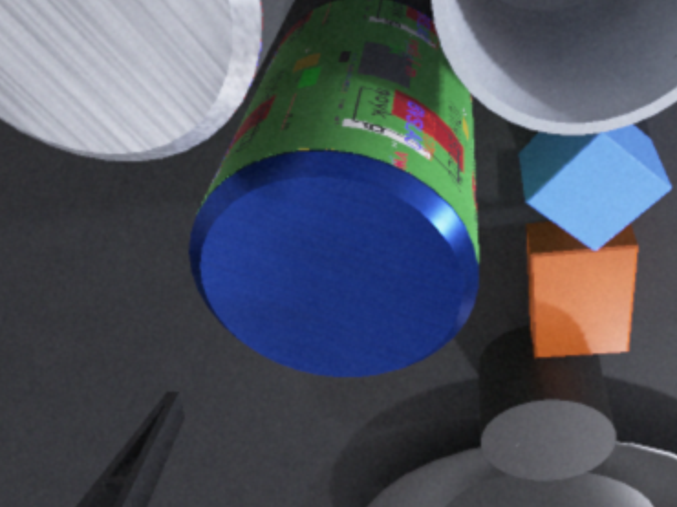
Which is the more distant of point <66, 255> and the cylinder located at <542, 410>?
point <66, 255>

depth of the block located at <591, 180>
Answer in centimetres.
22.6

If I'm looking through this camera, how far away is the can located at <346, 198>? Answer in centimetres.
15.4

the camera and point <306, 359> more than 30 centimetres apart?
No

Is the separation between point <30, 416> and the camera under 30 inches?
Yes

